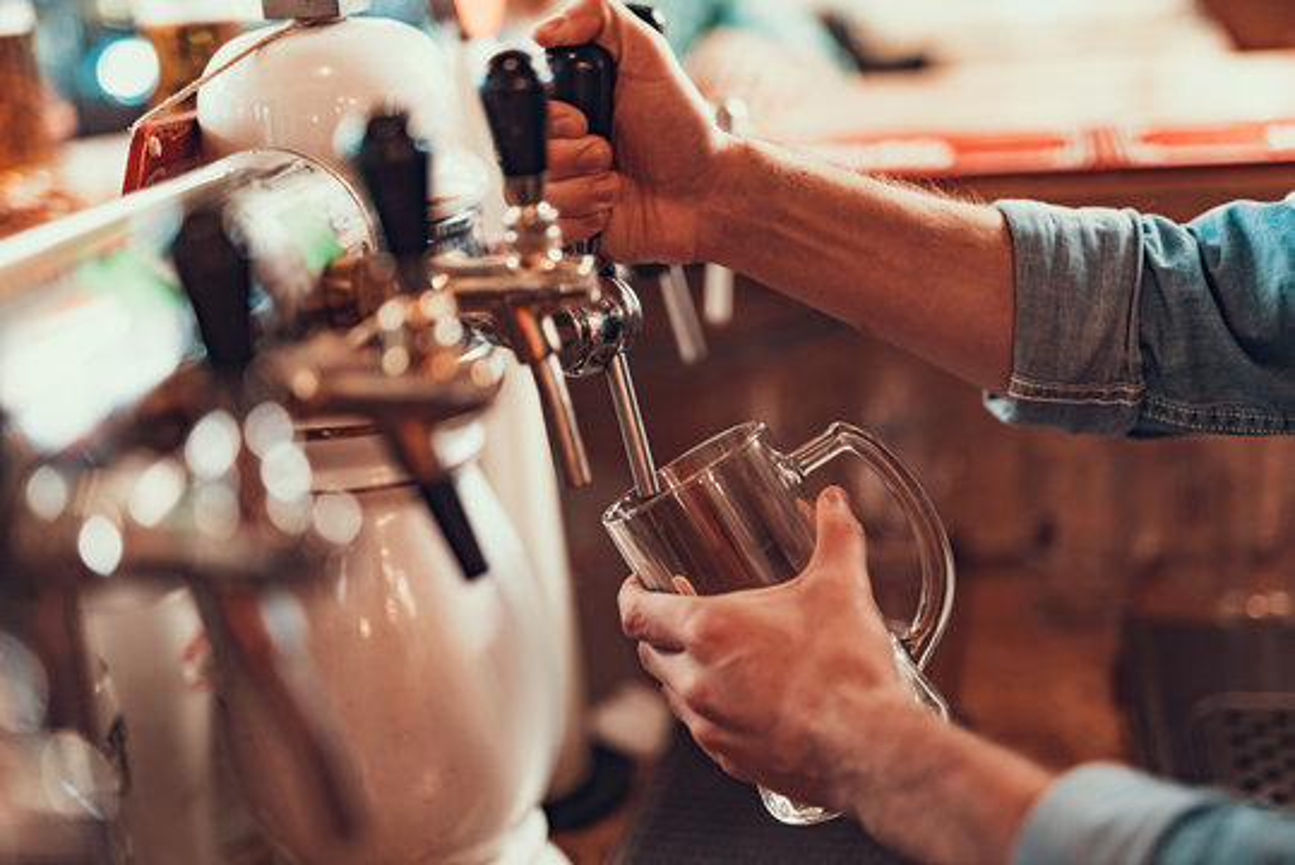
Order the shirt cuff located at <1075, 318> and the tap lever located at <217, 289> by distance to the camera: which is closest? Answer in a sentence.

Between the shirt cuff located at <1075, 318> and the tap lever located at <217, 289>, the one that comes first in depth is the tap lever.

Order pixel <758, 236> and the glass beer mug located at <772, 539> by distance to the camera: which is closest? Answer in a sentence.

Between pixel <758, 236> and the glass beer mug located at <772, 539>, the one that comes first in depth is the glass beer mug located at <772, 539>.

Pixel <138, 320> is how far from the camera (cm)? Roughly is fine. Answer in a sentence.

Looking through the camera, pixel <138, 320> is about 77 centimeters away.

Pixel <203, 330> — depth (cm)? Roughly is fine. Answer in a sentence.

The distance from the camera to pixel <203, 330> is 78 centimeters.

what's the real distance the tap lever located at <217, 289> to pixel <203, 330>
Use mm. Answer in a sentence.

The direct distance between the tap lever located at <217, 289> and pixel <203, 330> works out to 16 millimeters.

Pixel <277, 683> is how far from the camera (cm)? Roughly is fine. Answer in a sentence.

From the lens, pixel <277, 683> is about 71 centimeters away.

